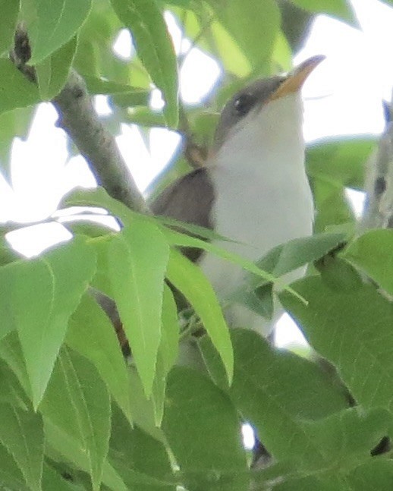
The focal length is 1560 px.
Compare the depth of the gray branch at (86, 129) and the green leaf at (139, 290); which is closer to the camera? Answer in a sentence. Answer: Measured from the camera, the closer of the gray branch at (86, 129) and the green leaf at (139, 290) is the green leaf.
Could you estimate how far the point at (77, 18) is from the camera? Answer in a sentence. Answer: Seen from the camera, the point at (77, 18) lies at a depth of 515 mm.
How far does the point at (32, 88) lie from the point of view of this shot? Answer in a sentence. Answer: The distance between the camera and the point at (32, 88) comes out to 586 mm.
